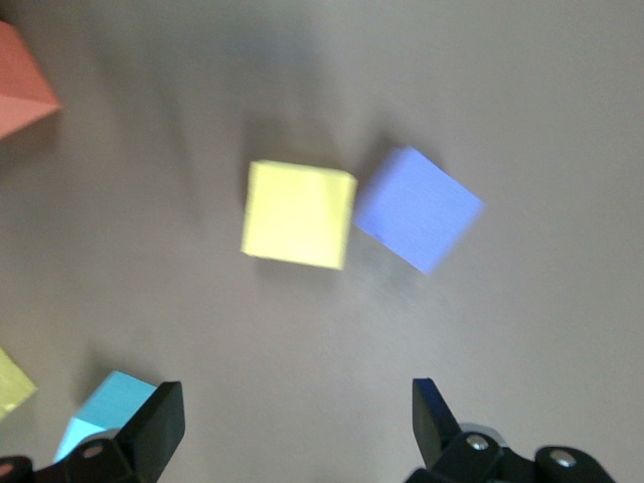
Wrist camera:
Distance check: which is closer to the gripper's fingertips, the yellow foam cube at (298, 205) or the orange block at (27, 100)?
yellow foam cube
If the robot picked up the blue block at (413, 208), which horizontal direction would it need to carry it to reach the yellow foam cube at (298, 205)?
left
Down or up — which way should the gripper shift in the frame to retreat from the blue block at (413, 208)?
down
